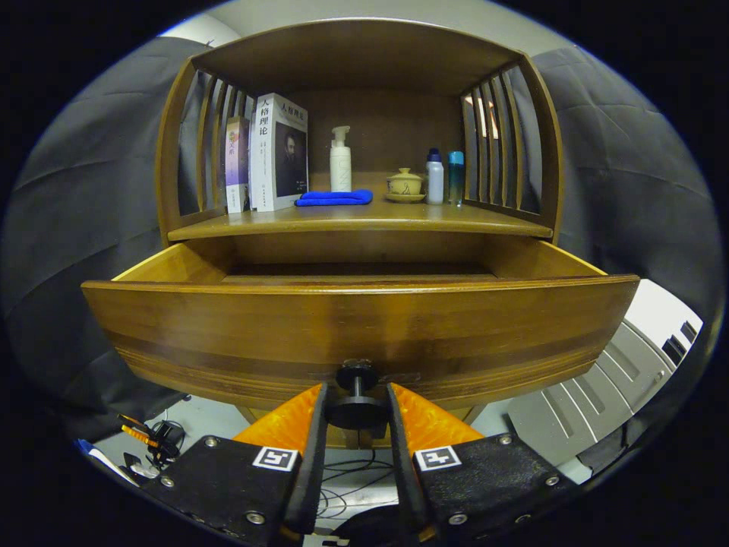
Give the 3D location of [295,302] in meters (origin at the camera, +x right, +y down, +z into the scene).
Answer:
(-0.037, 0.018, 0.128)

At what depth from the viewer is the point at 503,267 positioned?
38.0cm

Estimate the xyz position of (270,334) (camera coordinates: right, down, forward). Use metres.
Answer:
(-0.055, 0.041, 0.135)

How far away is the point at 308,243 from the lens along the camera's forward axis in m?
0.449

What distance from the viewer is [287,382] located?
14.9 centimetres

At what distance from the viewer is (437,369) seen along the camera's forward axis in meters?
0.146

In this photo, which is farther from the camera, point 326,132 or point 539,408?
point 539,408

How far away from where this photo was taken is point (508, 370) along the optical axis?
14.8 centimetres

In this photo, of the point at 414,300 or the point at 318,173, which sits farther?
the point at 318,173

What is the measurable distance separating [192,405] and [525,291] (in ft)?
4.307

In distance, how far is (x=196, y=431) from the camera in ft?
2.142

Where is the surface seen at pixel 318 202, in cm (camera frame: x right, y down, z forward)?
(-8.5, -15.3, 44.4)

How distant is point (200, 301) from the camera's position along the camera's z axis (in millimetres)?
129

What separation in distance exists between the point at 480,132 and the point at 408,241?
1.122 feet

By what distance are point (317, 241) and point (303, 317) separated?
0.336 m

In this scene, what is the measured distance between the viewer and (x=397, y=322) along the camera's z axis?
132mm

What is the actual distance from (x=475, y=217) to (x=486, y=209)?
0.571 ft

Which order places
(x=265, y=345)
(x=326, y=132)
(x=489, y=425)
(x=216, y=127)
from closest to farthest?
(x=265, y=345), (x=216, y=127), (x=326, y=132), (x=489, y=425)

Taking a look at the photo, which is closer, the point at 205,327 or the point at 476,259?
the point at 205,327

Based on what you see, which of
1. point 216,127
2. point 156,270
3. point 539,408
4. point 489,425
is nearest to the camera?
point 156,270

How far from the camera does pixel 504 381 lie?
0.497ft

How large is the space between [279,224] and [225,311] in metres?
0.170

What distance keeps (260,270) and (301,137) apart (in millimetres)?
336
